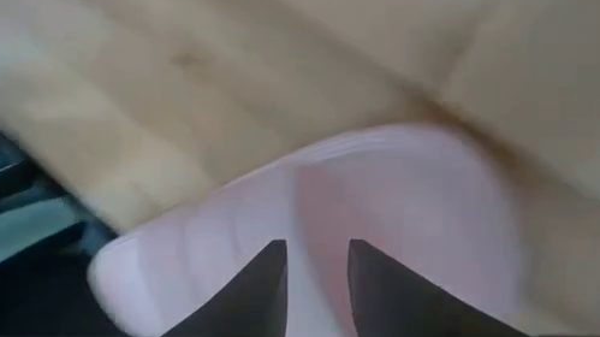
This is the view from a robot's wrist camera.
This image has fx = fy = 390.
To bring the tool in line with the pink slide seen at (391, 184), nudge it right.
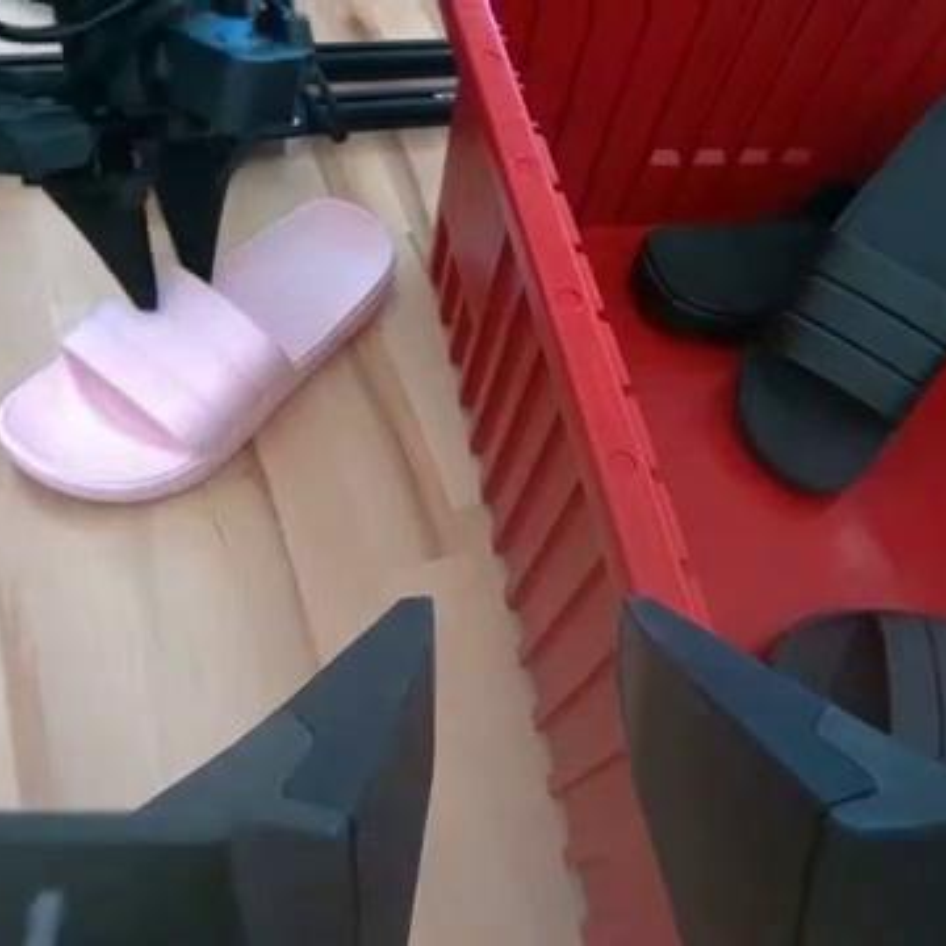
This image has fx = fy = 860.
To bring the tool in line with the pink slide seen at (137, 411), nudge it left.
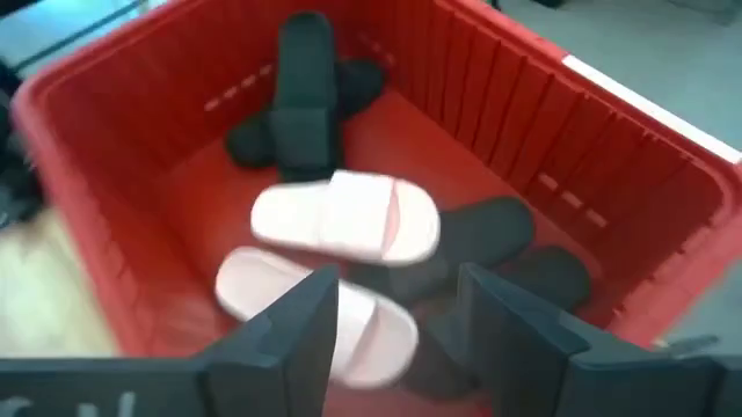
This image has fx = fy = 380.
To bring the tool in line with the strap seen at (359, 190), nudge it left.
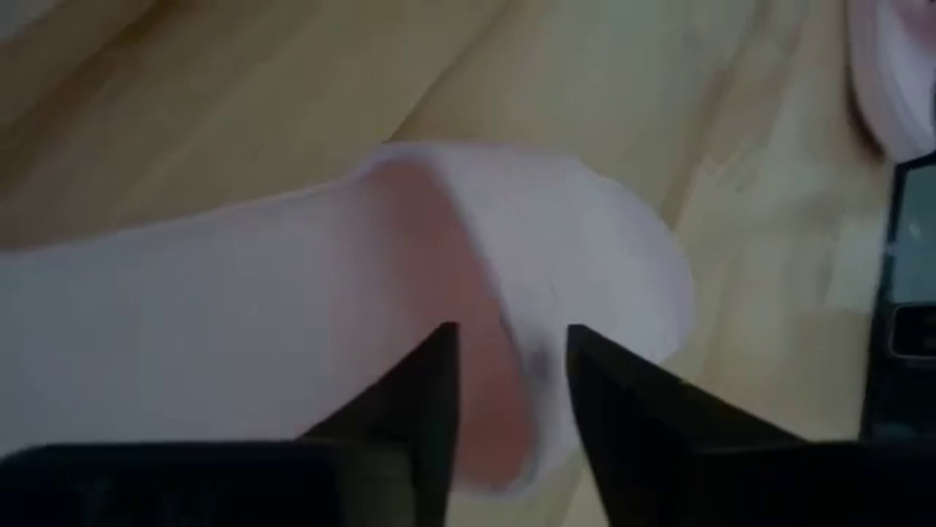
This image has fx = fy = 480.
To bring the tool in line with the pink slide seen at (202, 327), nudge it left.
